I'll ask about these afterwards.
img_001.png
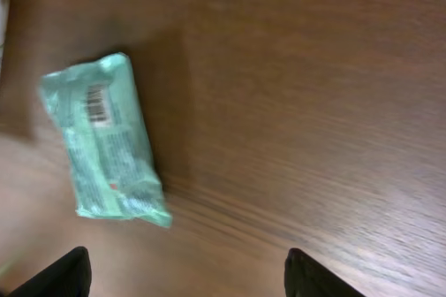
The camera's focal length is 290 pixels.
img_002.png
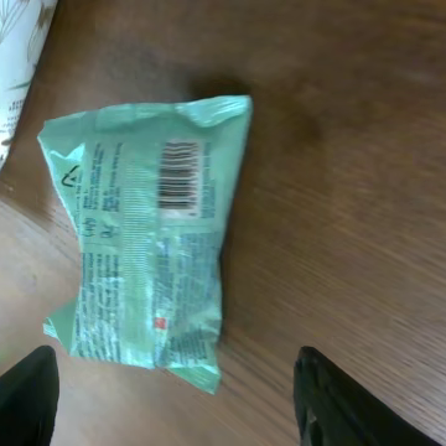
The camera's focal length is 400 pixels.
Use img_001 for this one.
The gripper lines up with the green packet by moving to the left.
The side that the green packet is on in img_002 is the left.
